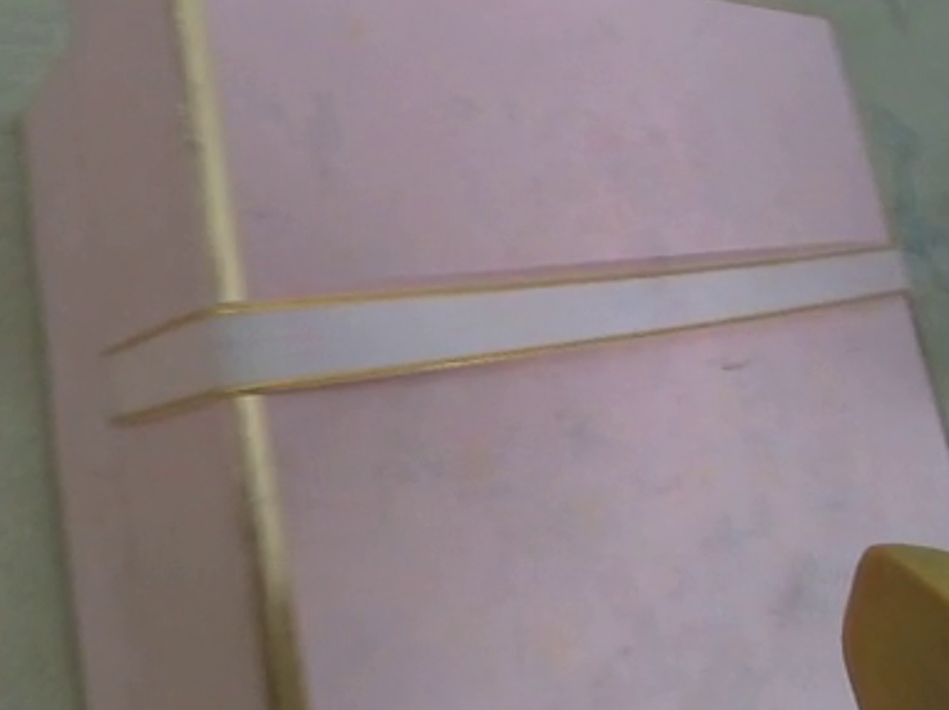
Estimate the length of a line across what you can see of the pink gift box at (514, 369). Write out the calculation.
Actual size ~ 15.9 cm
Edge pixels: (50, 369), (922, 369)
Size in the image = 922 - 50 = 872 px
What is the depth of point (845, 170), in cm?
18.7
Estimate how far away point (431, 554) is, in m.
0.11
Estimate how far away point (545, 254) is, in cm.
13.5
